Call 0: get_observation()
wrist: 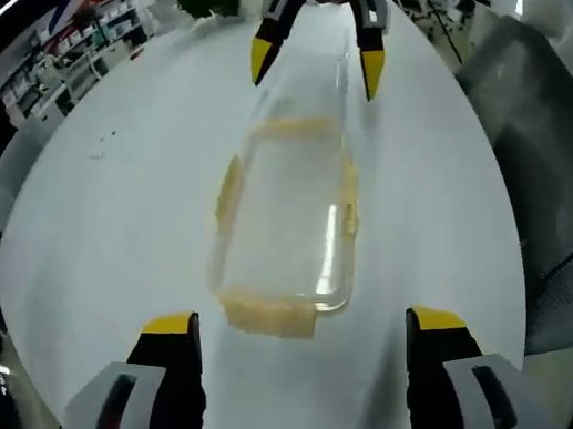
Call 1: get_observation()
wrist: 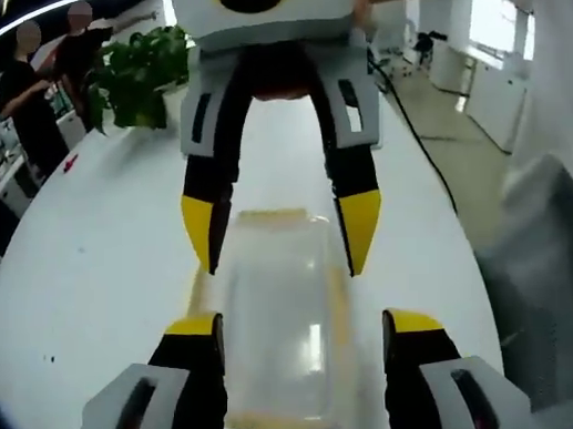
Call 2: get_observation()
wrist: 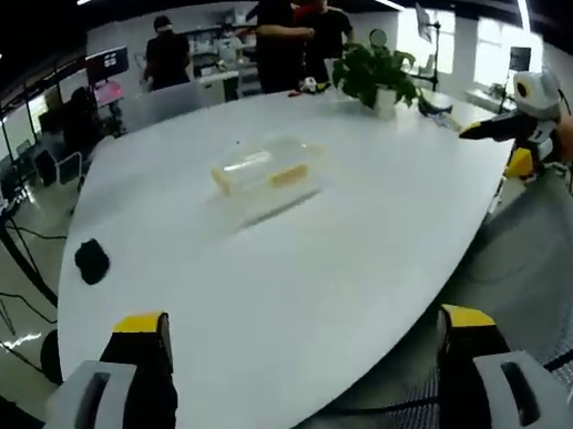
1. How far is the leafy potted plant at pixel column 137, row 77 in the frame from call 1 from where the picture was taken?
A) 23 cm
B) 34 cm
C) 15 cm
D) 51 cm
B
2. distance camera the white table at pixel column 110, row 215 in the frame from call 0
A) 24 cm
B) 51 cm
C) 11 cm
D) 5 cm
A
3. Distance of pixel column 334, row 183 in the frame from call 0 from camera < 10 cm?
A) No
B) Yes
A
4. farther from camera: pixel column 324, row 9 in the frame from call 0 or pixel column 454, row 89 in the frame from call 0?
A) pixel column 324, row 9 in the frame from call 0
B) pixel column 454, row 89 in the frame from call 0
A
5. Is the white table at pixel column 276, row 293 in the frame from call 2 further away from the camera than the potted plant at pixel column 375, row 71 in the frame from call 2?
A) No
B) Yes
A
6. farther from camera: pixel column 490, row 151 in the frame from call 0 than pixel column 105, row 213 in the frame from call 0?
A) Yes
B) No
B
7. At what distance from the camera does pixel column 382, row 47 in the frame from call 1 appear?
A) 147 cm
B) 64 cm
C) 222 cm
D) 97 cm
C
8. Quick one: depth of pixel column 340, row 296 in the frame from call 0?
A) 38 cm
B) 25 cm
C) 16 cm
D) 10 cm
C
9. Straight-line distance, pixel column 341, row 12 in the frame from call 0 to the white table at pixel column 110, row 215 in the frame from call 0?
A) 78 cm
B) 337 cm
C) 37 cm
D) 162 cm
A
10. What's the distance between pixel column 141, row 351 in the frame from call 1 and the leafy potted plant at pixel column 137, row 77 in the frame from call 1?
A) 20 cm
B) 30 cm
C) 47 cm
C
